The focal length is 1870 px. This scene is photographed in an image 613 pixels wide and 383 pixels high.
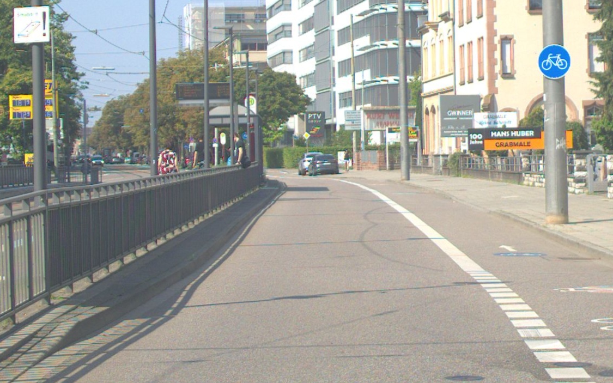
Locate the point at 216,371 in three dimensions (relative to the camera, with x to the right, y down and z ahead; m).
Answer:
(-0.60, 1.19, 12.50)

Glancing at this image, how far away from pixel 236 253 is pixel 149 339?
11.9 meters

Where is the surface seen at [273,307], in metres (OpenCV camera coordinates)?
(-0.30, 1.06, 17.22)

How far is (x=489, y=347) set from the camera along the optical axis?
13475mm

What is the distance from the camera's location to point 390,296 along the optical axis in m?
18.1

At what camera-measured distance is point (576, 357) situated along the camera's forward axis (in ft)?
42.5

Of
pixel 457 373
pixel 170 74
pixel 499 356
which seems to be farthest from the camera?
pixel 170 74

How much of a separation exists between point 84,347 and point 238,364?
1.61m

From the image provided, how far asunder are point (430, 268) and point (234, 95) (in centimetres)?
3035

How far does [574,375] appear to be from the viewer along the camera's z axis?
470 inches

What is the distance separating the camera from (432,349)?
1350 centimetres

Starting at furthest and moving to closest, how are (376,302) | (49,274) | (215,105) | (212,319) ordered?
1. (215,105)
2. (376,302)
3. (212,319)
4. (49,274)

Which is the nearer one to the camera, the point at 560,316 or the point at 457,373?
the point at 457,373

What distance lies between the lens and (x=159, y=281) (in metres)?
19.0

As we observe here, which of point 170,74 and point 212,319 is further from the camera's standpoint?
point 170,74

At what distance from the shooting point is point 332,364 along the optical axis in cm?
1275

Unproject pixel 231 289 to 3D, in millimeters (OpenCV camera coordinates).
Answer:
(-777, 1007, 19456)

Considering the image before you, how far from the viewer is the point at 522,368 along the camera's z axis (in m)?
12.4

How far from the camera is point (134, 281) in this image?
61.8ft

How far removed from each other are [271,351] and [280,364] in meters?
0.67

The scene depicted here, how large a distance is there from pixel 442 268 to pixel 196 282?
3.75 m

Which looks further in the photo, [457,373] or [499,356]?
[499,356]

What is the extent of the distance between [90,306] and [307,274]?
598 cm
